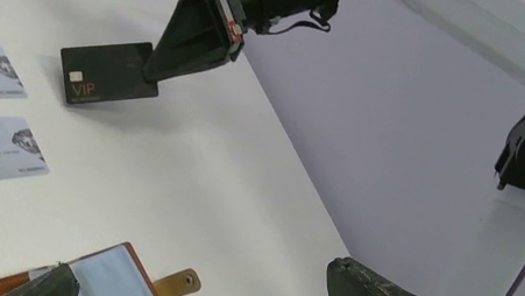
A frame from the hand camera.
### Picture the gripper moving 640 mm forward the way it points: would its fingertips end up past the black credit card?
[a] Yes
[b] No
a

### Must the black credit card travel right to line up horizontally with the gripper, which stays where it is?
[a] Yes
[b] No
a

